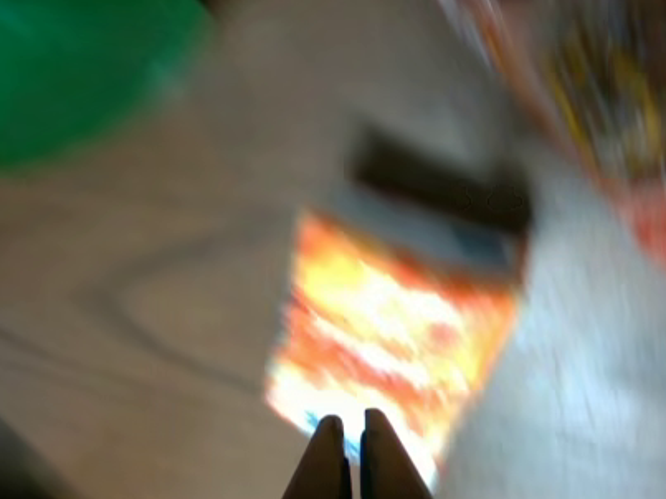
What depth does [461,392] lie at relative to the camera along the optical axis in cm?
14.6

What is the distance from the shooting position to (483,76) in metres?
0.123

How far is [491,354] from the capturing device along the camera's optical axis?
0.467ft

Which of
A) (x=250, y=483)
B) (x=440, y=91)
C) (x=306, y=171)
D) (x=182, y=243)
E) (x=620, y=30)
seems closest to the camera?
(x=620, y=30)

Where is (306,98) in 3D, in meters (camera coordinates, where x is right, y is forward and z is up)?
(-0.007, 0.143, 0.040)

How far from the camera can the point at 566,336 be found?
0.141m

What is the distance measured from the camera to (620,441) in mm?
147

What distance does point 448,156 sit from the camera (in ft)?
0.439

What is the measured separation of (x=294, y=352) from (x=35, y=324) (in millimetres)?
148

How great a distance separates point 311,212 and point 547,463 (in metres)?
0.105

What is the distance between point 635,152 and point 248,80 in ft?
0.320

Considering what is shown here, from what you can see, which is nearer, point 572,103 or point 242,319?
point 572,103

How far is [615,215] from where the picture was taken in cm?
12.4

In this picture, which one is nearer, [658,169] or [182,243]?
[658,169]

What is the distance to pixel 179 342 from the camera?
0.207 m

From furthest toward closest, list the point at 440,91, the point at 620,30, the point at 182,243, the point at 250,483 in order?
1. the point at 250,483
2. the point at 182,243
3. the point at 440,91
4. the point at 620,30

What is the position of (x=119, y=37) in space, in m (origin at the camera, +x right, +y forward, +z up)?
(-0.047, 0.120, 0.047)

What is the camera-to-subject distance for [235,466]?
226 mm

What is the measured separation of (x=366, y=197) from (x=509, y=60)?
0.187 ft

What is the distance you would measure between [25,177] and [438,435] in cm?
17.5

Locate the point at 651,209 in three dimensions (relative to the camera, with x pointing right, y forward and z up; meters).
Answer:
(0.064, 0.106, 0.008)

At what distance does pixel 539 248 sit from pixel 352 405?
0.068 m

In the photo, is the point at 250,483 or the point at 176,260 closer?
the point at 176,260
